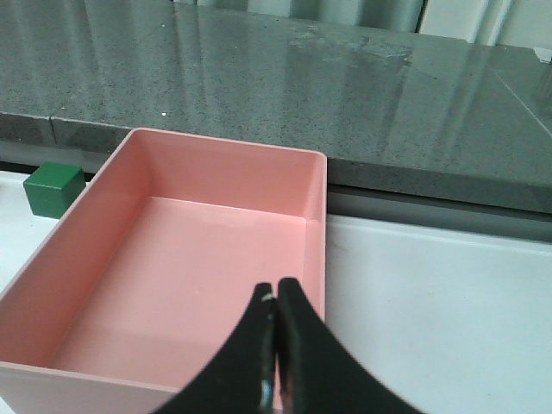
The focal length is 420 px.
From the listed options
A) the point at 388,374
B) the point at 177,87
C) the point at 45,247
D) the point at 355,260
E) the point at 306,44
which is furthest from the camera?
the point at 306,44

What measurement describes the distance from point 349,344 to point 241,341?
369 millimetres

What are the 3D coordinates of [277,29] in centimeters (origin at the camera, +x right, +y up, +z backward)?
(0.9, 36.5, -93.1)

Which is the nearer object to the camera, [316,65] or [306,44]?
[316,65]

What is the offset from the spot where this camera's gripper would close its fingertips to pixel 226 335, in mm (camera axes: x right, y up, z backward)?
(-48, -101, -294)

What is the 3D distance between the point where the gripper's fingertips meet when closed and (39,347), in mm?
324

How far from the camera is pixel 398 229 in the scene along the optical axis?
1.877ft

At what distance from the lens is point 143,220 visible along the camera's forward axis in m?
0.530

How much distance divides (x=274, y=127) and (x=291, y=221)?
13.0cm

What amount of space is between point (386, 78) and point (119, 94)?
45.7 cm

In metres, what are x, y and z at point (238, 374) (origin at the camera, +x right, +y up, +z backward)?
(-0.006, -0.030, -0.071)

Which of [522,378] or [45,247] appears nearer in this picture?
[45,247]

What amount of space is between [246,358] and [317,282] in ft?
0.968

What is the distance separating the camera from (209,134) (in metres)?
0.542

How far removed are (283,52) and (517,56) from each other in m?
0.553

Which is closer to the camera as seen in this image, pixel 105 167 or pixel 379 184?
pixel 105 167

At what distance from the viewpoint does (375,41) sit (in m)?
0.940

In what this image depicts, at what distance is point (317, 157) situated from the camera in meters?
0.513

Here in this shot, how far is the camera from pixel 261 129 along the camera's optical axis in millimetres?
568

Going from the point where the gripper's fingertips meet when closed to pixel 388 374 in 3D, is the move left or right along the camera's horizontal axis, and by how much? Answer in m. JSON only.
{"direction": "right", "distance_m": 0.105}

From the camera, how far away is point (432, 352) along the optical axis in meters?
0.427

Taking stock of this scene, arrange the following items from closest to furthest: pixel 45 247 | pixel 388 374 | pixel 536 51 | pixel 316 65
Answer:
pixel 45 247
pixel 388 374
pixel 316 65
pixel 536 51

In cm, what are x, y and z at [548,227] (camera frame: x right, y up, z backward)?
(36.3, -4.0, -56.6)

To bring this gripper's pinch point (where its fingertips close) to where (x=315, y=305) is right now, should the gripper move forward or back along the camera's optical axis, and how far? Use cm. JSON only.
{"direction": "forward", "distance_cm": 23.5}

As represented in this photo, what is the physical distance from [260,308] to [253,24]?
0.943 m

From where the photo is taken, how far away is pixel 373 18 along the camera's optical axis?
42.36 inches

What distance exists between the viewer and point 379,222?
22.82 inches
